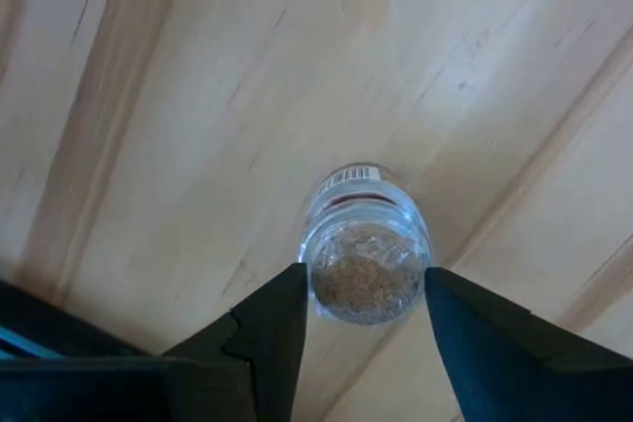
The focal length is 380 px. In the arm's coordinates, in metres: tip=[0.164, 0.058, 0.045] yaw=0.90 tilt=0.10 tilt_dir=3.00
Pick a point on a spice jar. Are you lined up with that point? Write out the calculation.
Spice jar: pixel (366, 250)
Spot straight below the gripper: (369, 280)
Error right in the picture ~ -0.002 m
Error up in the picture ~ 0.012 m
Picture right, in the arm's axes = (cos(yaw), sin(yaw)) = (cos(0.90), sin(0.90)) = (0.622, 0.783)
Picture up, in the arm's axes = (-sin(yaw), cos(yaw)) = (-0.783, 0.622)
Move = error right * picture right + error up * picture up = -0.002 * (0.622, 0.783) + 0.012 * (-0.783, 0.622) = (-0.011, 0.006) m
Target = tip + move = (0.164, 0.058) + (-0.011, 0.006) = (0.153, 0.064) m
Distance to move = sqrt((-0.011)**2 + 0.006**2) = 0.013 m
Lined up (within 0.02 m)? 0.013 < 0.02, so yes
